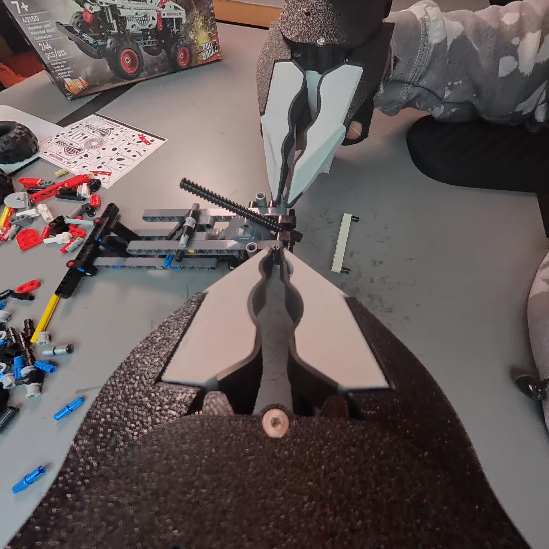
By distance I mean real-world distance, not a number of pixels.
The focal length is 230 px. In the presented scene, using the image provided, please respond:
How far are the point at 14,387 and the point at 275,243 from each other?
0.209m

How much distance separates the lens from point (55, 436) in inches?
5.85

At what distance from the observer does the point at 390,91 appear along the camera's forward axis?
25.7cm

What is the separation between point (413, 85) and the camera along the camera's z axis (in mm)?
251

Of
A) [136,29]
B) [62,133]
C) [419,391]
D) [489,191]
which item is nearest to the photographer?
[419,391]

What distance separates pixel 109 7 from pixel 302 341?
0.500 meters

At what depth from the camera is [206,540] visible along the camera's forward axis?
0.037 m

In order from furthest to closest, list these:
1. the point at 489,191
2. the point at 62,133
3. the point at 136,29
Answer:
the point at 136,29 → the point at 62,133 → the point at 489,191

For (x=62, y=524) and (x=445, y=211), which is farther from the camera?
(x=445, y=211)

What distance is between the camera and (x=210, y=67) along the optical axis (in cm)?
41.3

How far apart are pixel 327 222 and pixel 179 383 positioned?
21.2cm

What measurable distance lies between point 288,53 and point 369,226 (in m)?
0.159

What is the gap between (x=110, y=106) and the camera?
34.5 cm

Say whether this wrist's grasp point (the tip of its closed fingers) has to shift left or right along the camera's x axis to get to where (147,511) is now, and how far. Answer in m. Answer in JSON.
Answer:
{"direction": "left", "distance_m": 0.022}

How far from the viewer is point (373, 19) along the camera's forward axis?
0.153 m

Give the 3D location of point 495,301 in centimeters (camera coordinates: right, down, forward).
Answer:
(19.0, 2.3, 19.8)

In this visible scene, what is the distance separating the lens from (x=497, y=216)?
24.6 cm

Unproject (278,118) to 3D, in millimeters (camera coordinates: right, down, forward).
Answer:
(3, -114, 169)

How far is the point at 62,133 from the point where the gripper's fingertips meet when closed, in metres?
0.361

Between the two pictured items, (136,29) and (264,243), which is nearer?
(264,243)

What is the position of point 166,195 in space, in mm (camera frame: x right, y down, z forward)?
(-121, -88, 257)

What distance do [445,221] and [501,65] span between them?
0.554ft

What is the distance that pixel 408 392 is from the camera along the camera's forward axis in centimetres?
6.2

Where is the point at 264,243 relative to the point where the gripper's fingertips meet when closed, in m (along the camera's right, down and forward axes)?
(-0.007, -0.007, 0.007)

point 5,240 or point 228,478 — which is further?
point 5,240

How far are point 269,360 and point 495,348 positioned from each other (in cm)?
17.6

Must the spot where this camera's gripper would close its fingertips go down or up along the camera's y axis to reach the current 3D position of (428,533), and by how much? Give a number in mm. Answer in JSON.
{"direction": "down", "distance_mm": 57}
